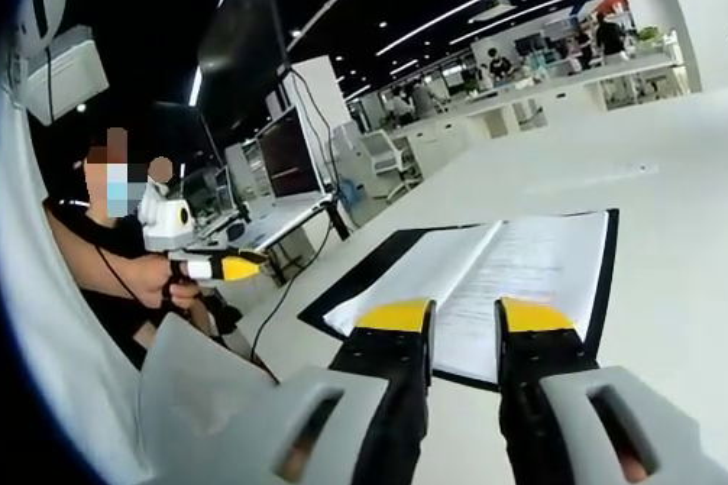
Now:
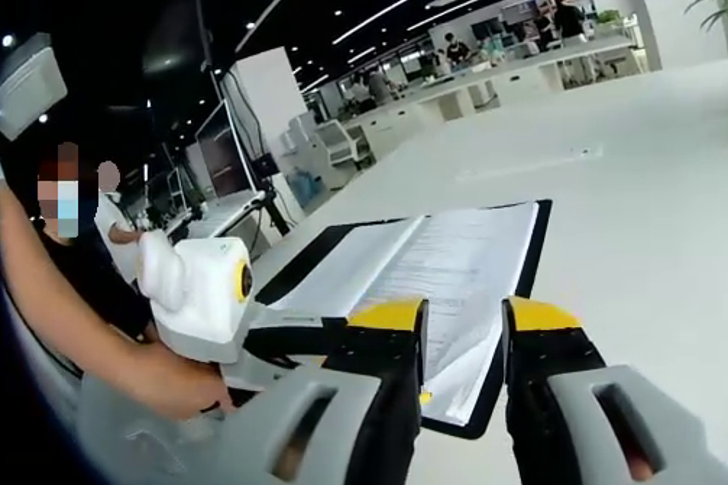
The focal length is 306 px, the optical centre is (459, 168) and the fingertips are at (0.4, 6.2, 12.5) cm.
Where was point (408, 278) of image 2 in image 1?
[499, 274]
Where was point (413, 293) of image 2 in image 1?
[504, 287]
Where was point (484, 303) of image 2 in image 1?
[573, 294]
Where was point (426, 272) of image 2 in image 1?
[515, 269]
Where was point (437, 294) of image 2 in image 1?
[530, 287]
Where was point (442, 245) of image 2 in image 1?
[526, 246]
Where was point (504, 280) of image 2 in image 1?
[586, 278]
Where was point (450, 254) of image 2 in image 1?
[536, 253]
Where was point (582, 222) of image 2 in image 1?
[648, 233]
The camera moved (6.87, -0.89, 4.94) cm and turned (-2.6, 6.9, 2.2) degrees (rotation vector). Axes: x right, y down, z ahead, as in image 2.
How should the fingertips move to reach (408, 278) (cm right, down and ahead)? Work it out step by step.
In image 1: (499, 274)
Lens distortion: too large to triangulate
Depth by eye ≈ 33.5 cm
Right of the camera ≈ -5.8 cm
Down from the camera ≈ 12.7 cm
Offset = (right, down, depth) - fingertips = (-5.8, 12.7, 33.5) - (0.4, 6.2, 12.5) = (-6.2, 6.5, 21.0) cm
Would the fingertips close on that exact spot? no
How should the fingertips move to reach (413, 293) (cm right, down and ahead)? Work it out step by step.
In image 1: (504, 287)
Lens distortion: too large to triangulate
Depth by eye ≈ 31.0 cm
Right of the camera ≈ -5.0 cm
Down from the camera ≈ 13.5 cm
Offset = (right, down, depth) - fingertips = (-5.0, 13.5, 31.0) - (0.4, 6.2, 12.5) = (-5.4, 7.3, 18.5) cm
Would the fingertips close on that exact spot? no
